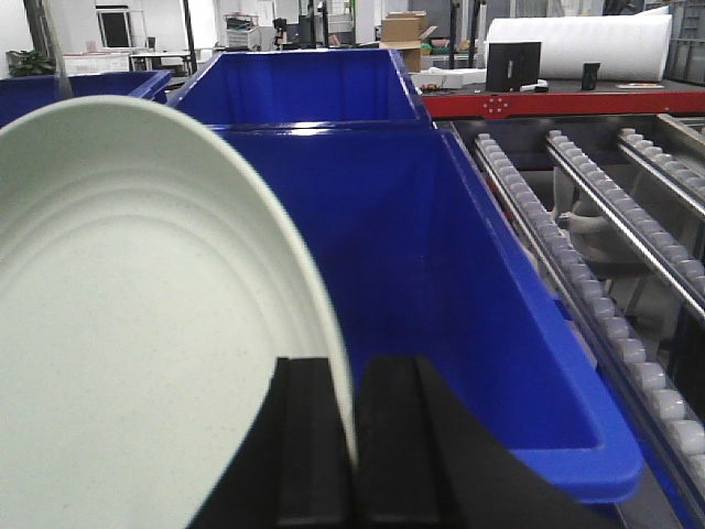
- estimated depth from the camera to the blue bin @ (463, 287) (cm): 50.1
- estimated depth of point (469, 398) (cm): 47.1
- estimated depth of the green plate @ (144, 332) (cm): 17.2
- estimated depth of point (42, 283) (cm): 18.9
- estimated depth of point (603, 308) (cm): 60.9
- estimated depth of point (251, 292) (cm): 16.5
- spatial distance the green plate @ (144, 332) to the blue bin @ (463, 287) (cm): 36.9
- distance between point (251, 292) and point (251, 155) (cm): 49.0
